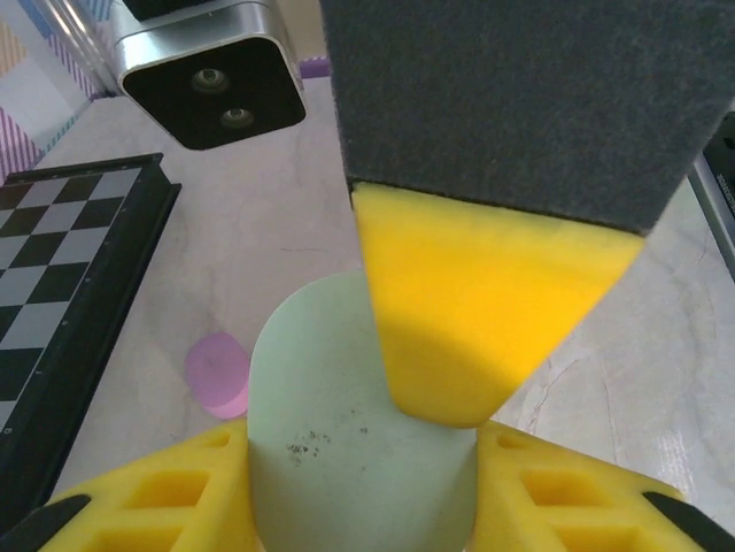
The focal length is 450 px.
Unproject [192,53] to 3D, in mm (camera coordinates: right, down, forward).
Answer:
(-40, -53, 105)

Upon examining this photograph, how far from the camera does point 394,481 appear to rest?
0.071 meters

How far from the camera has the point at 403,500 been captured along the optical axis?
0.071 m

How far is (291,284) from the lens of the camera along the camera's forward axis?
0.365 m

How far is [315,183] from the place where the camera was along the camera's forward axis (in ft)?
1.448

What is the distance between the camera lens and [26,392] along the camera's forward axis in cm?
29.4

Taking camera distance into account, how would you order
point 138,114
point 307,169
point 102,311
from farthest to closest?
point 138,114, point 307,169, point 102,311

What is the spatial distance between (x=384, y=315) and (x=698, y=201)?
1.280 ft

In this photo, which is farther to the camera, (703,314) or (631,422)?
(703,314)

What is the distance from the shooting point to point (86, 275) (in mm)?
355

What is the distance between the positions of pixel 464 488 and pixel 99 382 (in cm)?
34.4

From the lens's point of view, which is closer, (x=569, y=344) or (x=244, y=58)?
(x=244, y=58)

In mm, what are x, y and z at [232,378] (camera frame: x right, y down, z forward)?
(-83, 65, 291)

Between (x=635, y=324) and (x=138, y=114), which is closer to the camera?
(x=635, y=324)

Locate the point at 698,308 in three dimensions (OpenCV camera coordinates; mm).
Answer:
(220, 20, 291)

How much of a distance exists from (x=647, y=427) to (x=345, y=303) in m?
0.254

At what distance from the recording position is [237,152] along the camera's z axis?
500 mm

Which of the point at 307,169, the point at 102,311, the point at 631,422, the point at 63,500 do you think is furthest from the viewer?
the point at 307,169

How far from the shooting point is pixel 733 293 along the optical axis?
0.962 feet

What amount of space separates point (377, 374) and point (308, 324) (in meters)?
0.014

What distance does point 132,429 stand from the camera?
0.309 meters

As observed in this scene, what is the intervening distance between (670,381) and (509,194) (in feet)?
0.929
